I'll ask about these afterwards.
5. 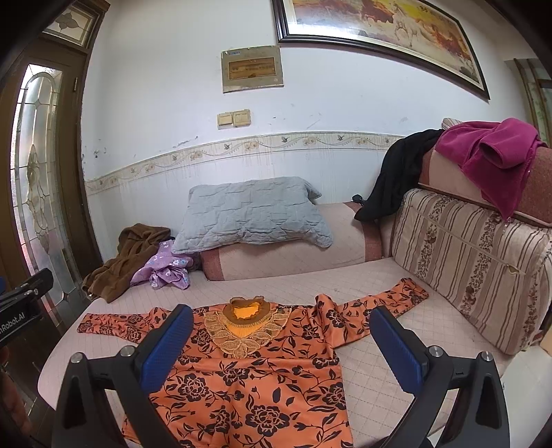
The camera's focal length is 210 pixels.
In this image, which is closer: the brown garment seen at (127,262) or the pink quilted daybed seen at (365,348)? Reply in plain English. That's the pink quilted daybed.
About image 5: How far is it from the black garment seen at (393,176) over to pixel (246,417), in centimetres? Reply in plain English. 94.3 cm
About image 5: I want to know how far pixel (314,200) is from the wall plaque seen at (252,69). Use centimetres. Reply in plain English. Somewhere around 82.7 cm.
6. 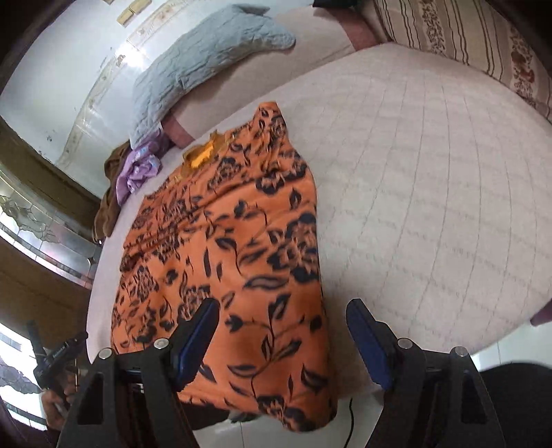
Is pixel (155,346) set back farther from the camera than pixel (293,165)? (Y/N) N
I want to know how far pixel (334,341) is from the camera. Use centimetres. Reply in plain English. About 14.9 cm from the camera.
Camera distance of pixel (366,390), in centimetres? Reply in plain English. Looks like 11.8 cm.
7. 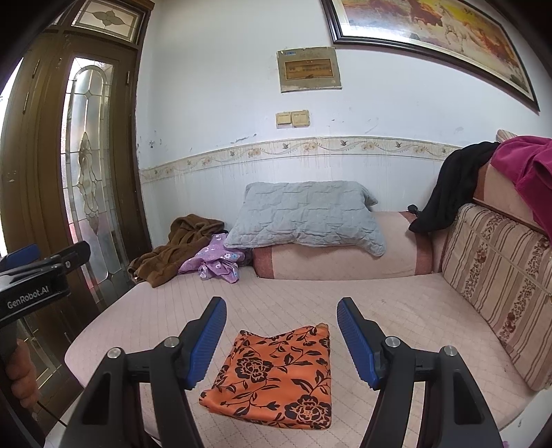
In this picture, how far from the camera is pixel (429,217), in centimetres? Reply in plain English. Roughly 70.3 cm from the viewpoint.
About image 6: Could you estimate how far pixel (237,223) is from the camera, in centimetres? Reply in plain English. Somewhere near 24.3 cm.
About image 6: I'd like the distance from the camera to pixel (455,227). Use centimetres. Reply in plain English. Approximately 13.0 cm.
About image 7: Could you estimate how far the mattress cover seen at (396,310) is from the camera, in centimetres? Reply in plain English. The camera is 58.1 cm from the mattress cover seen at (396,310).
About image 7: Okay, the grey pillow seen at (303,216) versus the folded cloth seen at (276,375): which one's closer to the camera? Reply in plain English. It's the folded cloth.
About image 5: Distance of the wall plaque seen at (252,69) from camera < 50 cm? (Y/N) N
